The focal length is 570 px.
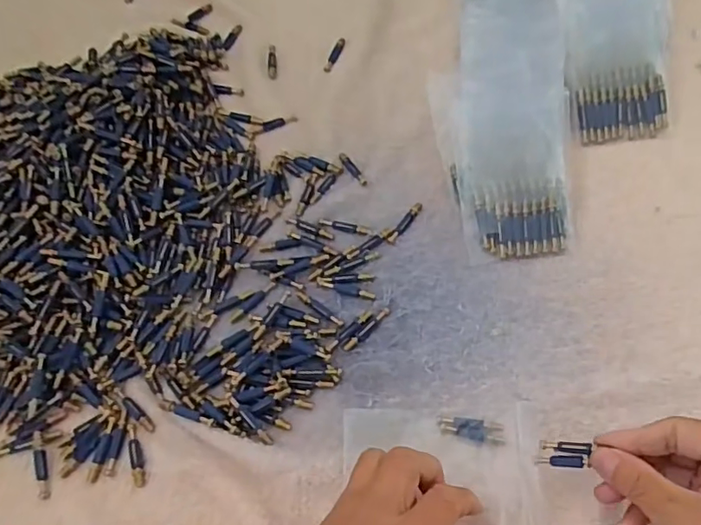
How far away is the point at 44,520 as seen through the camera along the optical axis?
34.6 centimetres

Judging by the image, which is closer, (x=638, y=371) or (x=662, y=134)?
(x=638, y=371)

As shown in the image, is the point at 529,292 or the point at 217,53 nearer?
the point at 529,292

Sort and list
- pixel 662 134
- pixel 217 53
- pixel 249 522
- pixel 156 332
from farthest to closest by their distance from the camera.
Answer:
1. pixel 217 53
2. pixel 662 134
3. pixel 156 332
4. pixel 249 522

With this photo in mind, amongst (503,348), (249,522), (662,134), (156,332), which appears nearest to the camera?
(249,522)

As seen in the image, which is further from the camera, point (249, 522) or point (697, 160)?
point (697, 160)

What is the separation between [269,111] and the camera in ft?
1.673

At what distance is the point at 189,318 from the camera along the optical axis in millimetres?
403

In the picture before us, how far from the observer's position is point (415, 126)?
0.478m

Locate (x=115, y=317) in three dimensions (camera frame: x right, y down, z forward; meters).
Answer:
(-0.152, 0.039, 0.403)

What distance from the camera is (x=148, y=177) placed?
1.532 ft

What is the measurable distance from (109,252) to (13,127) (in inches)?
5.86

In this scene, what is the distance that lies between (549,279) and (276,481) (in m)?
0.221

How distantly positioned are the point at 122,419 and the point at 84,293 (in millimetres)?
95

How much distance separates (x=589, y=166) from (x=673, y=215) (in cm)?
7.2

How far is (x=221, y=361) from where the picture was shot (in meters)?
0.379

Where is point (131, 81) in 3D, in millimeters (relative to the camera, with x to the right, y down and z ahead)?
(-167, -137, 500)

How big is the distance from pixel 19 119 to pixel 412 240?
12.77 inches

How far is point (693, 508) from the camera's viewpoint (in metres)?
0.230

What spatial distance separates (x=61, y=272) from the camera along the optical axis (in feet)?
1.399

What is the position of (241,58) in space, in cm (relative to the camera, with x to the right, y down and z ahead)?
(-9.0, -17.5, 54.9)

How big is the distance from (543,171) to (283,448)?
0.265 m

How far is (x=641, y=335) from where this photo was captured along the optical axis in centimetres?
34.9
